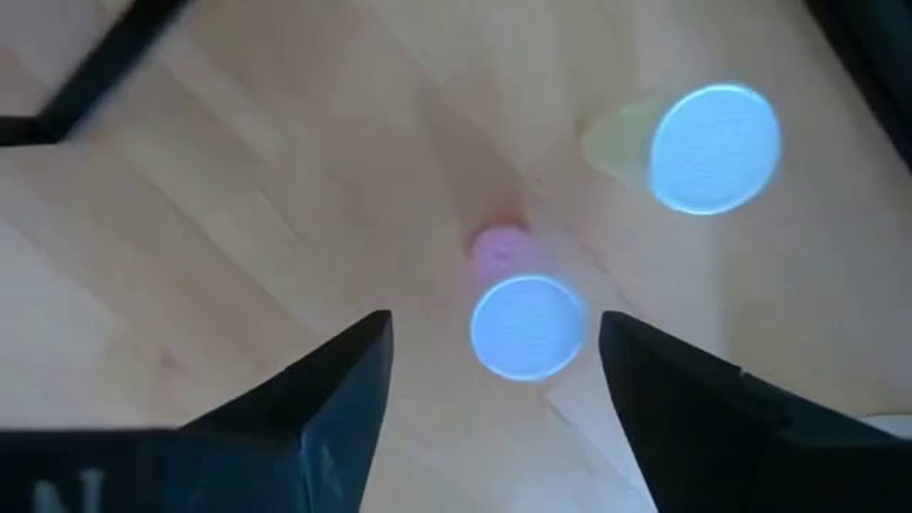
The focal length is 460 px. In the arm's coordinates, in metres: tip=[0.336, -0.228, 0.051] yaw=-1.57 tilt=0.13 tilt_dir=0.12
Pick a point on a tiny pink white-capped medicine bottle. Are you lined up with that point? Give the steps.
Tiny pink white-capped medicine bottle: pixel (526, 327)
Where the gripper would land: (499, 333)
Gap right in the picture ≈ 0.005 m
Gap up in the picture ≈ 0.004 m
Picture right, in the arm's axes = (cos(yaw), sin(yaw)) = (cos(-1.57), sin(-1.57)) = (0.001, -1.000)
Picture up, in the arm's axes = (-sin(yaw), cos(yaw)) = (1.000, 0.001)
Move = gap right * picture right + gap up * picture up = 0.005 * (0.001, -1.000) + 0.004 * (1.000, 0.001) = (0.004, -0.005) m
Target = tip + move = (0.336, -0.228) + (0.004, -0.005) = (0.340, -0.233) m
Distance to move = sqrt(0.004^2 + (-0.005)^2) = 0.006 m
Lined up (within 0.02 m)? 0.006 < 0.02, so yes
